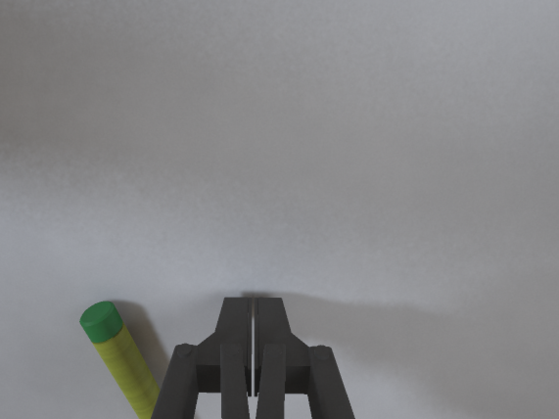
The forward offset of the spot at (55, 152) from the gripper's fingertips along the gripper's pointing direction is 8 mm.
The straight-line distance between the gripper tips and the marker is 61 mm.
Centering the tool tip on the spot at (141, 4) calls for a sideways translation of 33 mm to the left.
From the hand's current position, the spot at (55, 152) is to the left.
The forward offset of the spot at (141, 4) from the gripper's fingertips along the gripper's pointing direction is 6 mm.
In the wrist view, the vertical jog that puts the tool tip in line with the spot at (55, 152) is 63 mm up.
